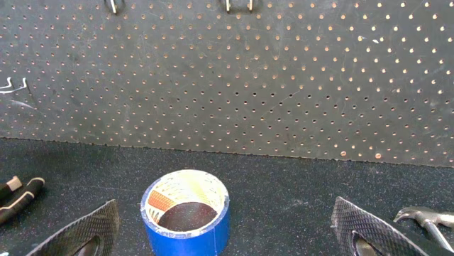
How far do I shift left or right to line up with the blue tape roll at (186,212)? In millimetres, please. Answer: left 51 mm
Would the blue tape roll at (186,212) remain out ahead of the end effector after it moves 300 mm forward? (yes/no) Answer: no
